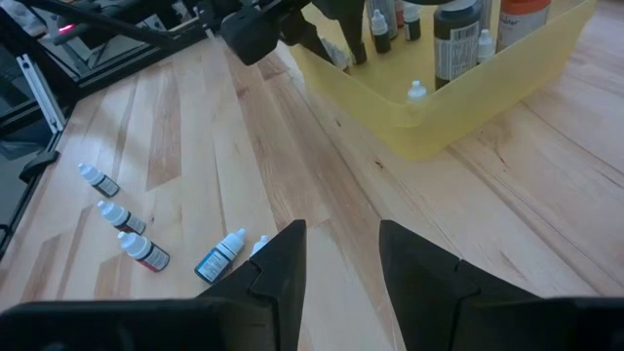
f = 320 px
the yellow bin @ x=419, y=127 distance along gripper axis = 5.3 inches
finger alignment to the white cap @ x=377, y=20 = right: 2.5 inches, up: 3.8 inches
the yellow bin side-to-side offset from the fingertips = right: 2.6 inches
